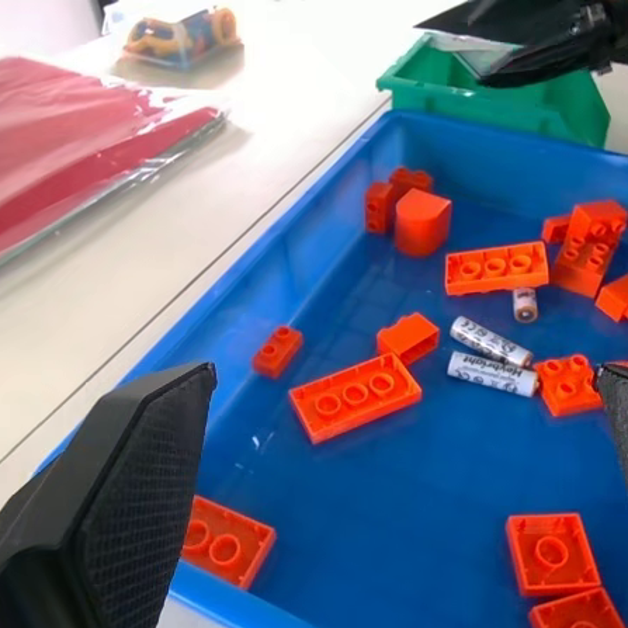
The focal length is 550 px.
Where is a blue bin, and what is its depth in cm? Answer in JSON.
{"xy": [388, 576], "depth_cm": 22.5}
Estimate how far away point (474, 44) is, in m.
0.44
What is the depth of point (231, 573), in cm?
21.5
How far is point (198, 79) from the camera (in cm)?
58.5
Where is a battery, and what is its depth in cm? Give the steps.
Pixel: (465, 330)
Endpoints: (452, 324), (527, 363)
Span in the image = √((527 - 452)² + (363 - 324)²) = 85 px
Actual span ≈ 4.5 cm
Depth = focal length × actual span / span in the image = 550 × 4.5 / 85 = 29.1 cm
